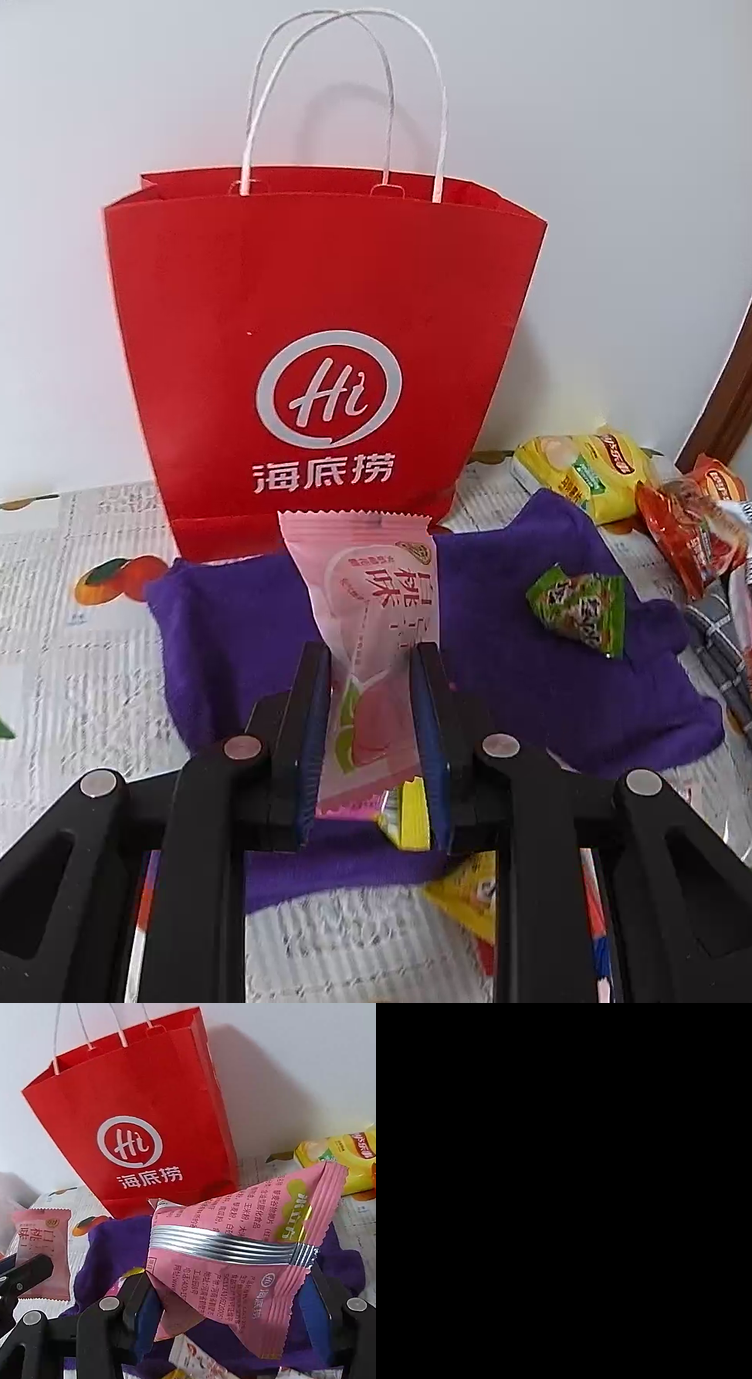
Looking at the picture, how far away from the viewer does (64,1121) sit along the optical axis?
0.310 metres

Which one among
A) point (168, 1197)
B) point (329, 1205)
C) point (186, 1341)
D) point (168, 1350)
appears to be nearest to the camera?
point (329, 1205)

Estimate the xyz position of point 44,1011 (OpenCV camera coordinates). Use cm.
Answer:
(-24.2, -27.2, 31.5)

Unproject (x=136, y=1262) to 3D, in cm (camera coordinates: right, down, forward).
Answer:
(-7.7, 10.3, 38.1)

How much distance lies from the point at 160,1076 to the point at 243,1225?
0.726ft

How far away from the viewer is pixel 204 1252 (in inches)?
3.60

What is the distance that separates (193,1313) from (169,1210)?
0.044 metres

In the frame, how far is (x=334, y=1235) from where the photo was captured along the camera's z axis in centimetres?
28.0

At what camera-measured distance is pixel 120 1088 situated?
0.273 m

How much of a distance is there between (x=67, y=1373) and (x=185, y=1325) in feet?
0.989

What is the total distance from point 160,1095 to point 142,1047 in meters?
0.058

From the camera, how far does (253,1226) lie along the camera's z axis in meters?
0.087

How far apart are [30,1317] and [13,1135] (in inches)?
22.27

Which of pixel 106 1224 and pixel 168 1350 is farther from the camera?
pixel 106 1224

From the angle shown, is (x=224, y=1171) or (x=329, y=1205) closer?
(x=329, y=1205)

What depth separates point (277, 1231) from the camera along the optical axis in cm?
8.6

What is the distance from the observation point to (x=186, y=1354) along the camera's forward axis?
0.192 meters

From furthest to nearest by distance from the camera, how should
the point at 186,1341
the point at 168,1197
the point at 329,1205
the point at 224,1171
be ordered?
1. the point at 168,1197
2. the point at 224,1171
3. the point at 186,1341
4. the point at 329,1205

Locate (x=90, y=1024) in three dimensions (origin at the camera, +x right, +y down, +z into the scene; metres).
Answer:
(-0.157, -0.243, 0.334)

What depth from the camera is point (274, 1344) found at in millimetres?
94

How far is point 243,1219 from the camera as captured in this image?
0.289 ft

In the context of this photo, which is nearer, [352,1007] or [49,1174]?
[352,1007]

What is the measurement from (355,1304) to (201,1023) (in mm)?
337
